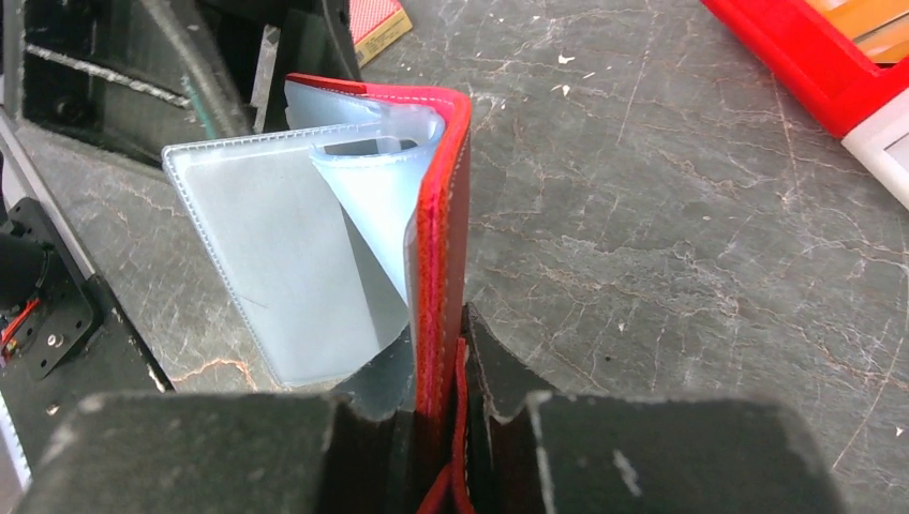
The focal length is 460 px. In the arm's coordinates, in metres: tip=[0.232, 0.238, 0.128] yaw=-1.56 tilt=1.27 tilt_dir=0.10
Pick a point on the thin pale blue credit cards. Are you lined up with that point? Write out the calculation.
Thin pale blue credit cards: at (267, 246)
Where the gripper would land if it went straight down: (516, 364)
Offset right in the image ≈ -0.035 m
Offset up in the image ≈ 0.009 m
Image right, in the arm's axes = (cos(yaw), sin(yaw)) = (cos(-1.56), sin(-1.56)) = (0.011, -1.000)
Image up, in the arm's axes = (-sin(yaw), cos(yaw)) = (1.000, 0.011)
Move = offset right × image right + offset up × image up = -0.035 × (0.011, -1.000) + 0.009 × (1.000, 0.011) = (0.009, 0.035) m
Target = tip + move = (0.232, 0.238) + (0.009, 0.035) = (0.241, 0.273) m
Length of the move = √(0.009² + 0.035²) = 0.036 m
Lined up (within 0.02 m)? 0.036 ≥ 0.02, so no
